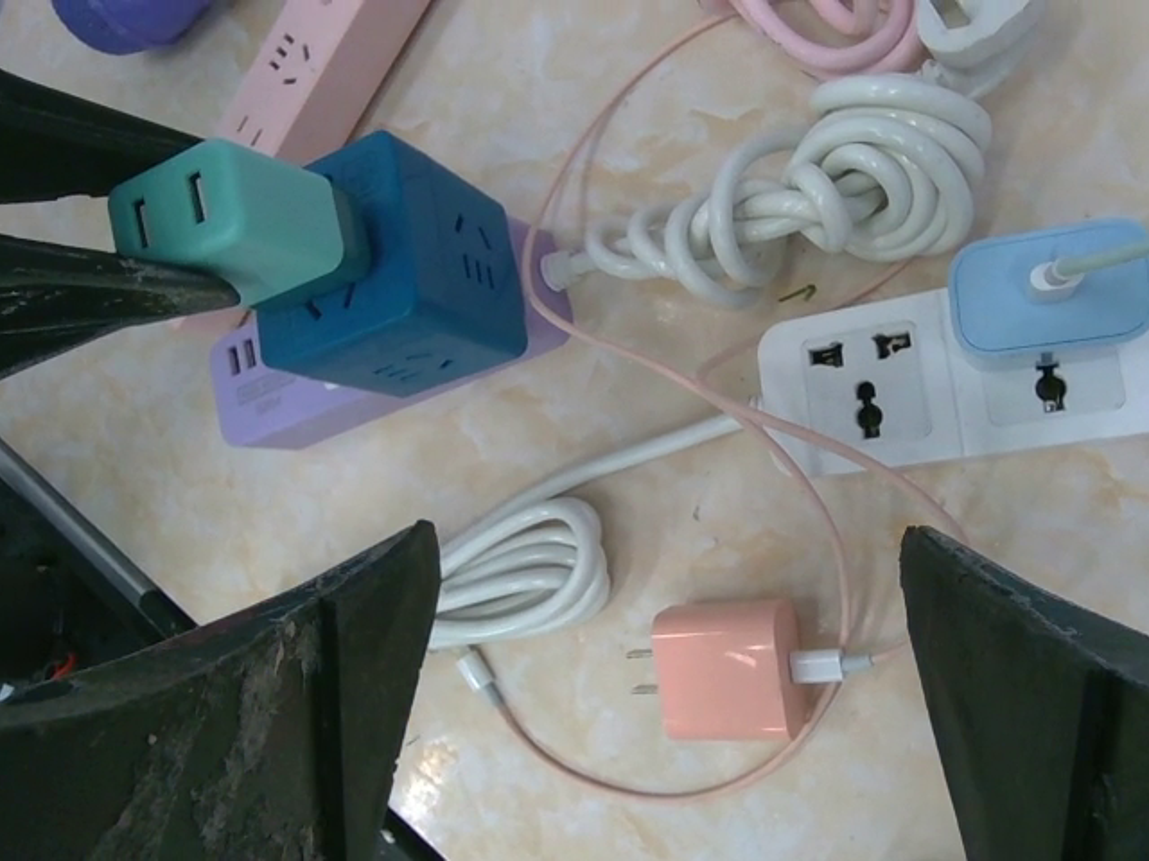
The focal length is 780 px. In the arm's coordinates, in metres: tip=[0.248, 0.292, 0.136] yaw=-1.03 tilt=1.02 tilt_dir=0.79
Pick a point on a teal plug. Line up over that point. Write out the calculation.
Teal plug: at (232, 214)
Where the gripper would land: (809, 533)
Gap right in the image ≈ -0.100 m
Gap up in the image ≈ 0.072 m
Image right, in the arm's axes = (cos(yaw), sin(yaw)) = (cos(-1.03), sin(-1.03)) = (0.515, -0.857)
Image up, in the arm's axes = (-sin(yaw), cos(yaw)) = (0.857, 0.515)
Move = gap right · image right + gap up · image up = -0.100 · (0.515, -0.857) + 0.072 · (0.857, 0.515) = (0.010, 0.123) m
Goal = tip + move = (0.248, 0.292) + (0.010, 0.123) = (0.258, 0.415) m
Length of the move = √(0.010² + 0.123²) = 0.123 m
Already lined up (within 0.02 m)? 0.123 ≥ 0.02, so no
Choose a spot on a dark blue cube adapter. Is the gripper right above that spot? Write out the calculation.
Dark blue cube adapter: at (412, 330)
Where the gripper would land: (809, 533)
Gap right in the image ≈ -0.096 m
Gap up in the image ≈ 0.058 m
Image right, in the arm's axes = (cos(yaw), sin(yaw)) = (cos(-1.03), sin(-1.03)) = (0.515, -0.857)
Image up, in the arm's axes = (-sin(yaw), cos(yaw)) = (0.857, 0.515)
Move = gap right · image right + gap up · image up = -0.096 · (0.515, -0.857) + 0.058 · (0.857, 0.515) = (0.000, 0.112) m
Goal = tip + move = (0.248, 0.292) + (0.000, 0.112) = (0.248, 0.404) m
Length of the move = √(0.000² + 0.112²) = 0.112 m
Lined up (within 0.02 m)? 0.112 ≥ 0.02, so no
